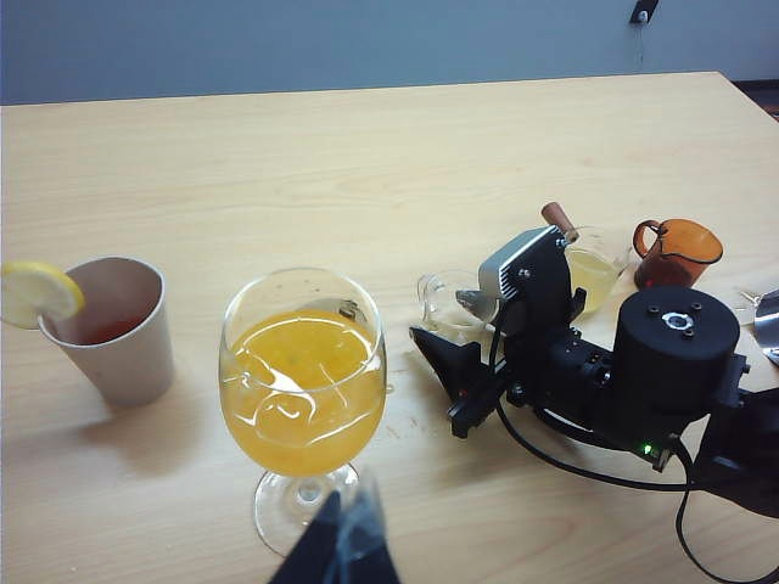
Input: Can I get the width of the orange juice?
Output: 7.1 cm
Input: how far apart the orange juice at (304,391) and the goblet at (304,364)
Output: 2.4 cm
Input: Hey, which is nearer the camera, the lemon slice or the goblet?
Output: the goblet
